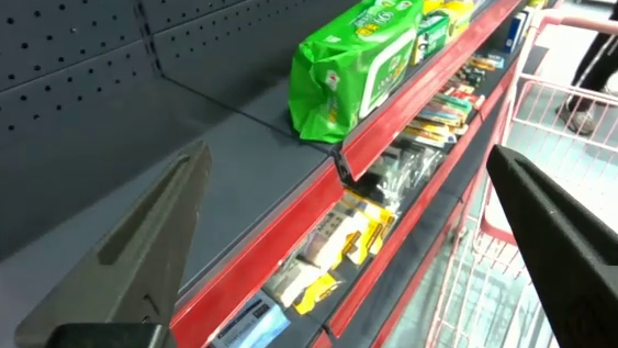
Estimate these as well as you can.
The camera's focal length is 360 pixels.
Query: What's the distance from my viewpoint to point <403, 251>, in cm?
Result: approx. 118 centimeters
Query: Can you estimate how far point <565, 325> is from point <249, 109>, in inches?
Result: approx. 15 inches
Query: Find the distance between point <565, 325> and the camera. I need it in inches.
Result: approx. 4 inches
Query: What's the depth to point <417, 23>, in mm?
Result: approx. 388 millimeters
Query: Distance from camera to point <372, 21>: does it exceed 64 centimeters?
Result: no
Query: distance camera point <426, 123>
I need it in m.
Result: approx. 1.04 meters
